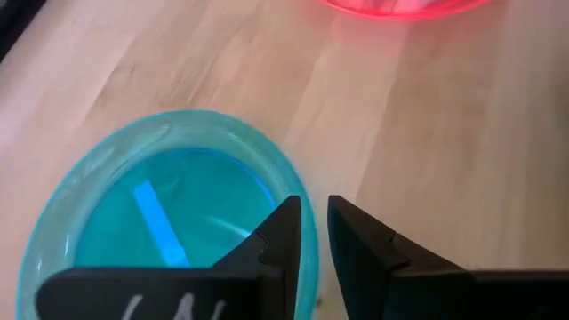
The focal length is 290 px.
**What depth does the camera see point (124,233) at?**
6.3 in.

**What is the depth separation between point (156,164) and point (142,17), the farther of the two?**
2.1 in.

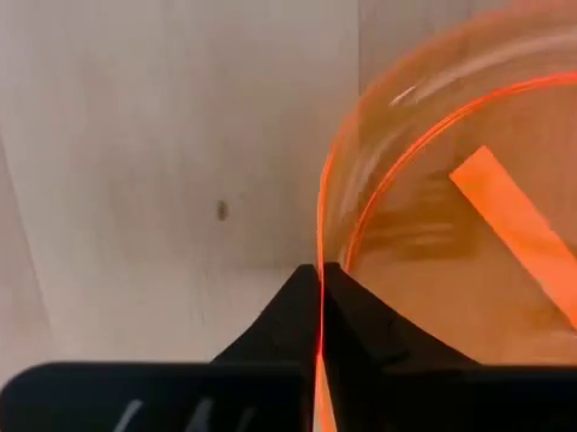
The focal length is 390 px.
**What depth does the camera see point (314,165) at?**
4.2 in.

